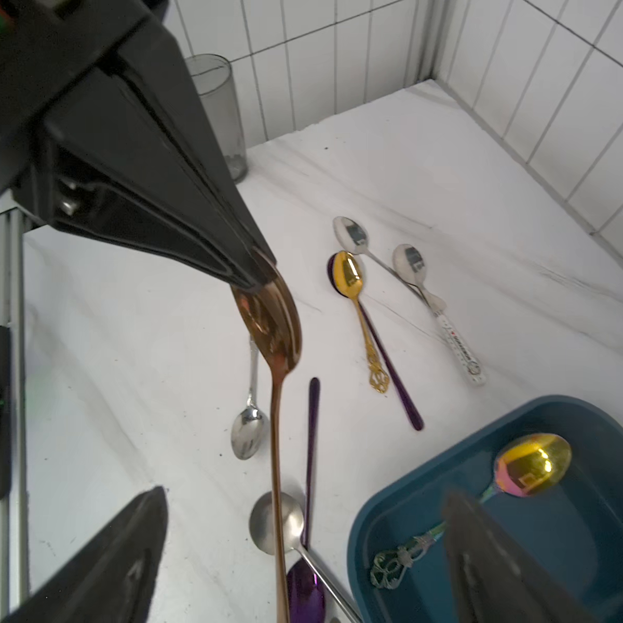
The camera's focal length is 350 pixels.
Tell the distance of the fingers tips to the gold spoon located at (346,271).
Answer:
Approximately 34.4cm.
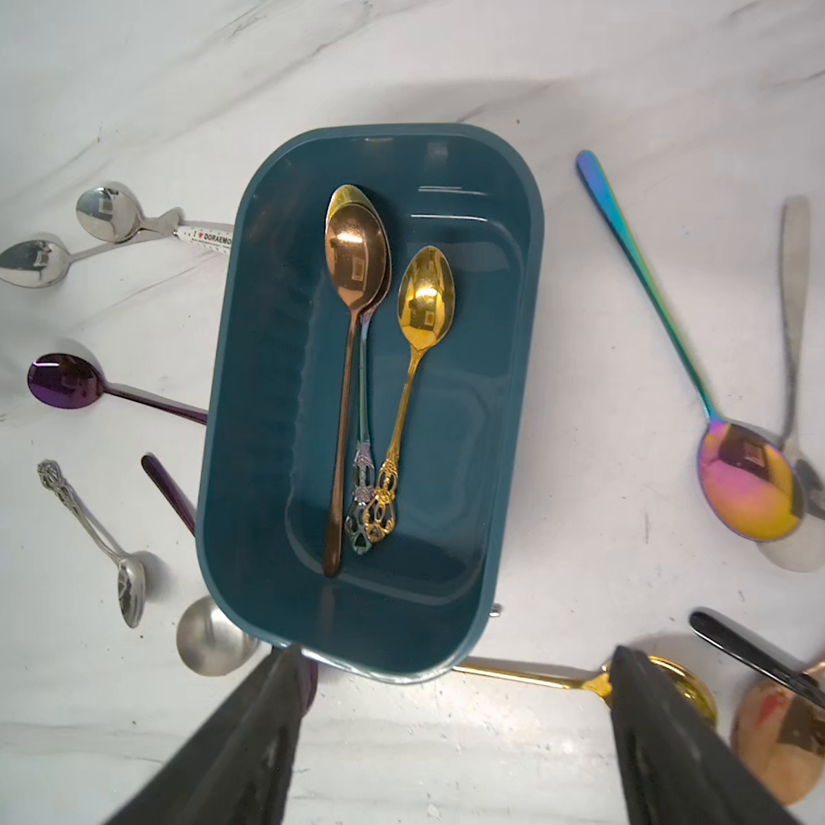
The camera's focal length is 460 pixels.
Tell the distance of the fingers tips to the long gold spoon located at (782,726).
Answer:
Approximately 20.4cm.
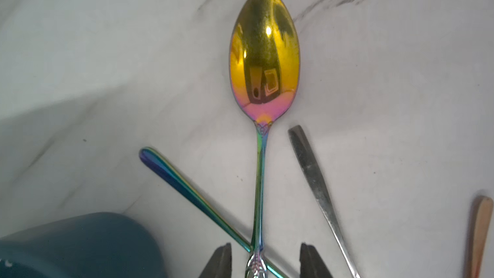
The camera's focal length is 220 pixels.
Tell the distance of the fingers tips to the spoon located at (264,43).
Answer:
Approximately 9.7cm.
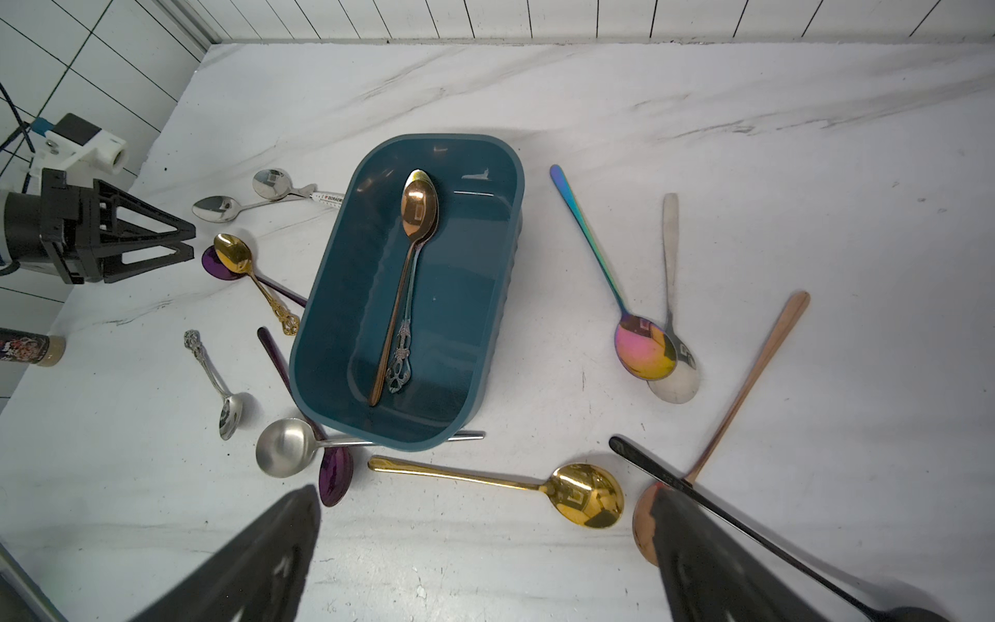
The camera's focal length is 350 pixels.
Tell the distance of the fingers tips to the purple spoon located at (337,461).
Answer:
Approximately 25.8cm.
